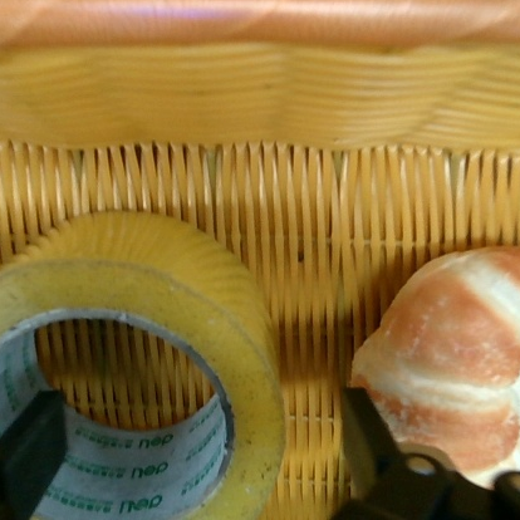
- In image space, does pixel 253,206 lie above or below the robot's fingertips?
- above
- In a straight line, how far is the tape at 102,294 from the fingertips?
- 58 millimeters
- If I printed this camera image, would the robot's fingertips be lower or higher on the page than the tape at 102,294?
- lower
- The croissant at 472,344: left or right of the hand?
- right
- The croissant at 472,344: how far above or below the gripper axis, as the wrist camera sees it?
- up by 25 millimeters
